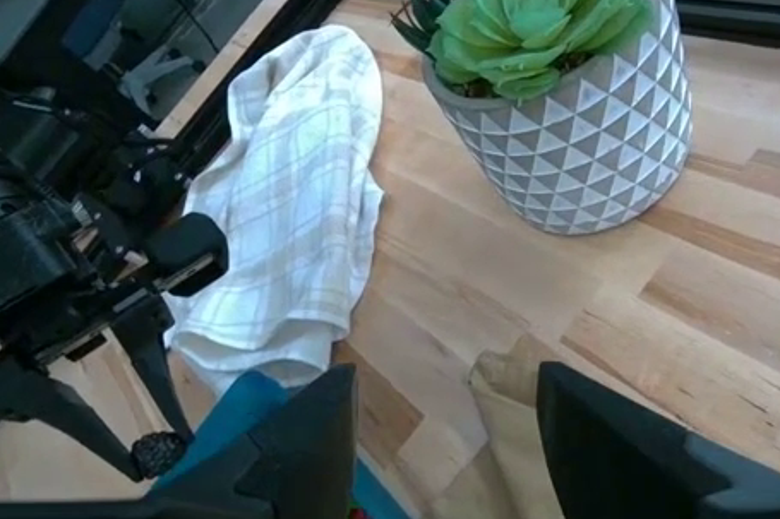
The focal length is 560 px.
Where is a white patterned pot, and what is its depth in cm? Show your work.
Pixel: (580, 151)
Edges: (476, 159), (688, 84)
Size in pixels = sqrt((688 - 476)^2 + (159 - 84)^2) = 225 px
Real size: about 11.8 cm
Distance from the camera = focal length * real size / size in pixels = 560 * 11.8 / 225 = 29.4 cm
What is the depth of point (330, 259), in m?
0.43
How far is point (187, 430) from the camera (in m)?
0.30
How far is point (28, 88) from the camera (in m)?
0.88
